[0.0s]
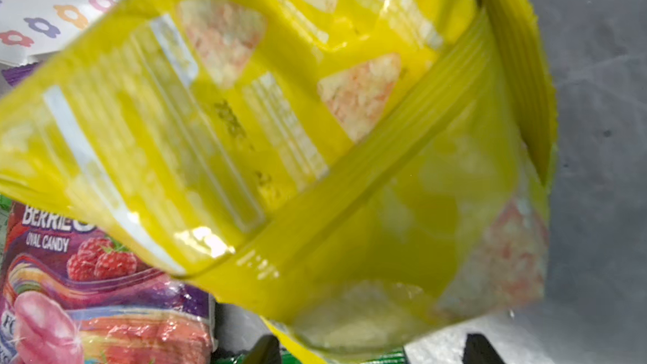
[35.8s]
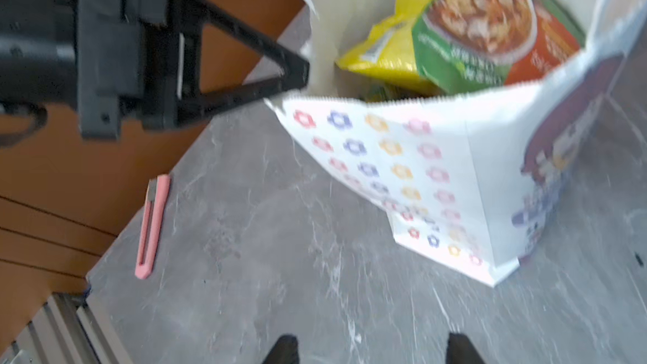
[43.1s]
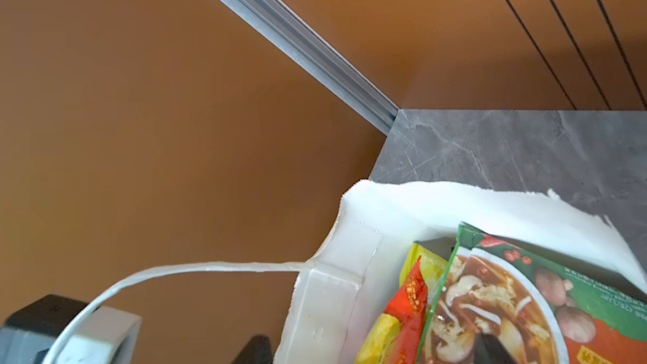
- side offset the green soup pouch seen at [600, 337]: 11.6 cm to the right.
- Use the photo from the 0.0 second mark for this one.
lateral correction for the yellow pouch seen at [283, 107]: Left.
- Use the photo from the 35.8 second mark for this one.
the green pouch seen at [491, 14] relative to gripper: 8.1 cm to the right, 4.7 cm up, 18.8 cm forward.
